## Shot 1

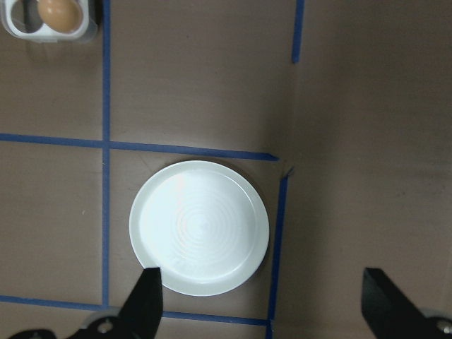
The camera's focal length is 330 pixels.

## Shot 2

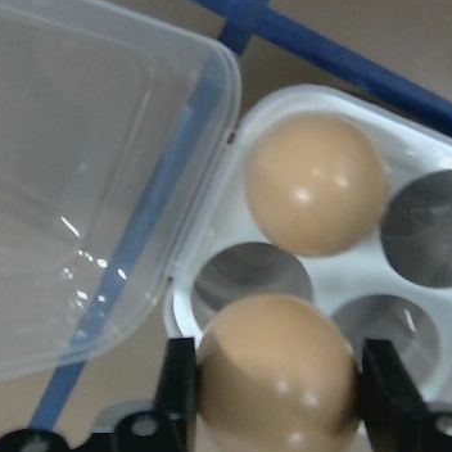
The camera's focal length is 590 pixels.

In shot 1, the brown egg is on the left.
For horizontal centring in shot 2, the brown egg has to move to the left.
